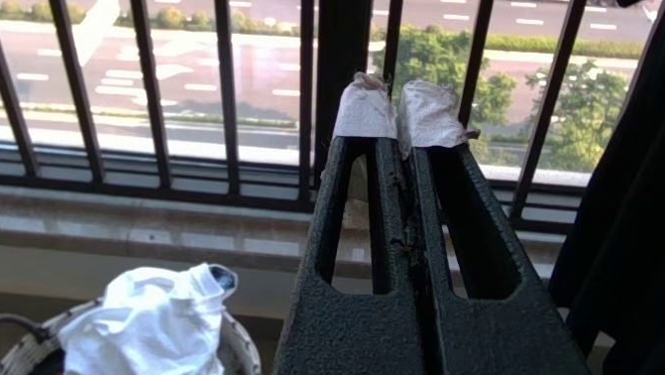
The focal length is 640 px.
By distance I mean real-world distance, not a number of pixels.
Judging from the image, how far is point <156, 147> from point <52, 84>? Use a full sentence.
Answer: The direct distance between point <156, 147> and point <52, 84> works out to 20.4cm.
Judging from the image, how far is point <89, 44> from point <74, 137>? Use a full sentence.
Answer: The direct distance between point <89, 44> and point <74, 137> works out to 22.5cm.
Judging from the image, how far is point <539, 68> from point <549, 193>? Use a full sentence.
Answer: The direct distance between point <539, 68> and point <549, 193> works out to 27.8cm.
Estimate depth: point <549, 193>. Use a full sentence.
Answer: Measured from the camera, point <549, 193> is 117.2cm away.
